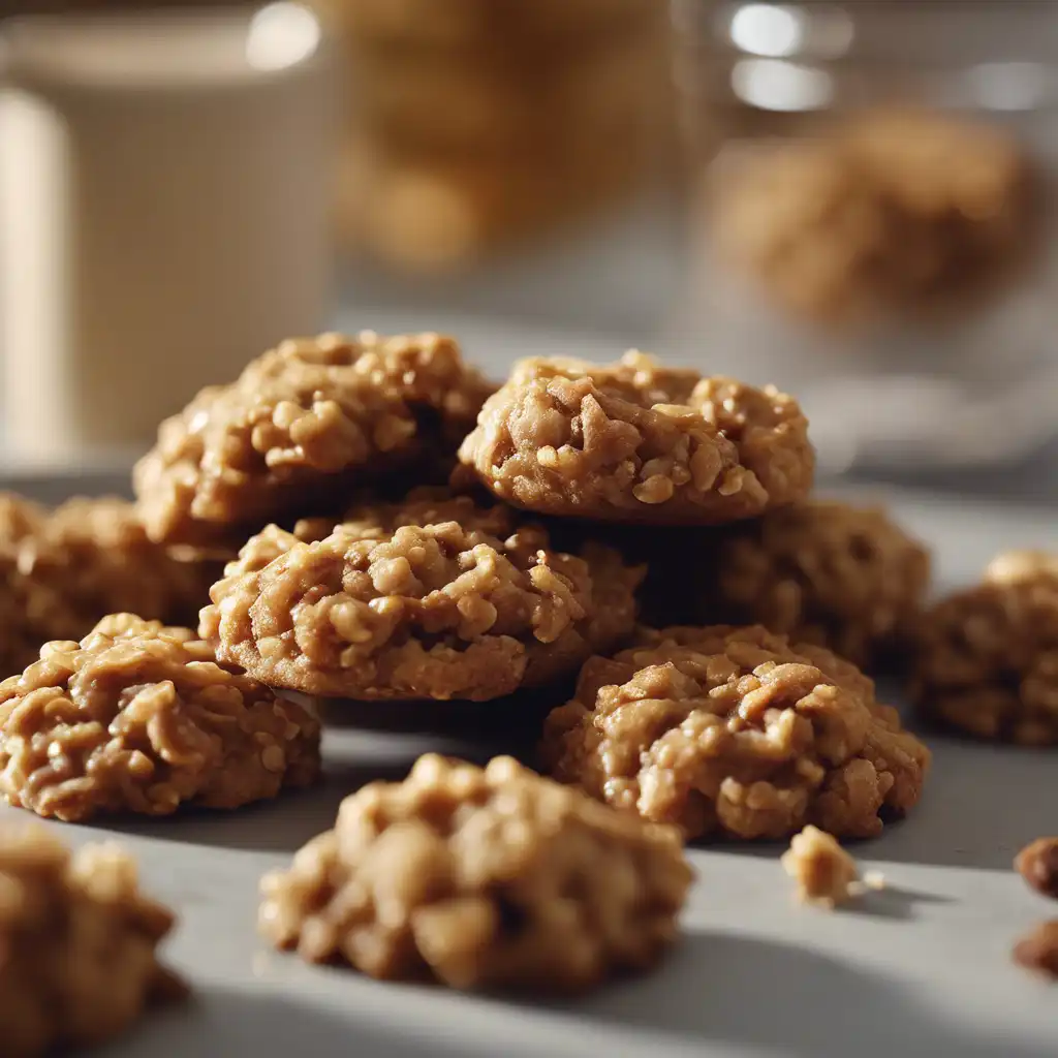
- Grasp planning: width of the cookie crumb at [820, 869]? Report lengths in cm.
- 0.9 cm
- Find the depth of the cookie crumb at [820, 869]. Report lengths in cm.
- 38.4 cm
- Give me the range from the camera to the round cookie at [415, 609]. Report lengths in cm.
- 40.1 cm
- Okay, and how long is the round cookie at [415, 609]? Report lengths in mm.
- 63 mm
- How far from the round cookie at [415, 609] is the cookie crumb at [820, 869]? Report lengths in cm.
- 7.0 cm
